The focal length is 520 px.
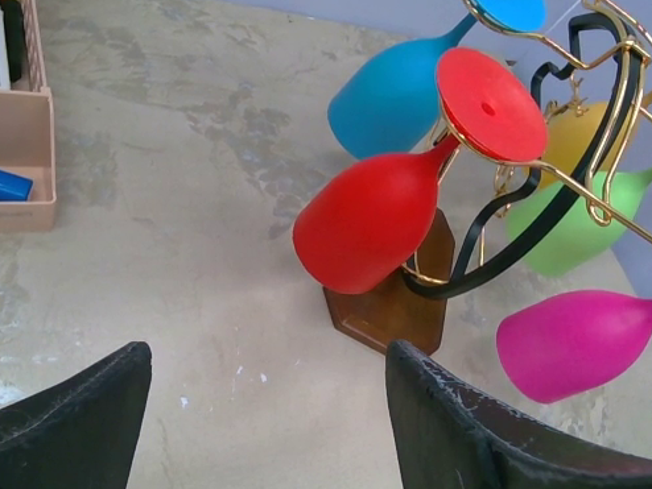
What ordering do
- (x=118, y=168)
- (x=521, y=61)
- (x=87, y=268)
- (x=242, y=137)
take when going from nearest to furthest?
(x=87, y=268) < (x=118, y=168) < (x=242, y=137) < (x=521, y=61)

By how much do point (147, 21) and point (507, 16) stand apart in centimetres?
39.5

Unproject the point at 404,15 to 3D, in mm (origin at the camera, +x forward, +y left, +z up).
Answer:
(783, -116, 341)

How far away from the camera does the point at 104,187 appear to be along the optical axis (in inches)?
17.38

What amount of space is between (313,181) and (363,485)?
0.31 metres

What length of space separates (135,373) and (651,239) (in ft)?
1.01

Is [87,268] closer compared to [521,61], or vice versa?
[87,268]

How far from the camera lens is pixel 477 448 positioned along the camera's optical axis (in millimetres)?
78

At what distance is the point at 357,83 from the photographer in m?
0.44

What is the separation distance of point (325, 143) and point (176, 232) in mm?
230

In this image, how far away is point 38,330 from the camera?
1.182 ft

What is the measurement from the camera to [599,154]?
326 millimetres

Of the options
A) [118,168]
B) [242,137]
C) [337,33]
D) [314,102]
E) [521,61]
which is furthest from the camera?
[521,61]

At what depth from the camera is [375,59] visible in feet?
1.40

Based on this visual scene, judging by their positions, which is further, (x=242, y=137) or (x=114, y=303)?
(x=242, y=137)

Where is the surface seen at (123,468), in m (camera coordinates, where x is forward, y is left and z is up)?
(0.119, 0.049, -0.054)

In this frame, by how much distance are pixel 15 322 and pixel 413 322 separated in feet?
1.17

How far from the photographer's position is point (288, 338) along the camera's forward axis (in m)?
0.46

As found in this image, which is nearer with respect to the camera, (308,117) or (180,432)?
(180,432)

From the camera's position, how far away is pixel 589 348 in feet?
1.26

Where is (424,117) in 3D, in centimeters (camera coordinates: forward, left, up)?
(42.6, -7.9, 10.3)

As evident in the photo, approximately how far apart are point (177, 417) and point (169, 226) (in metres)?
0.17

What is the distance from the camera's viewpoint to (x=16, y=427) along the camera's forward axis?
7.9cm
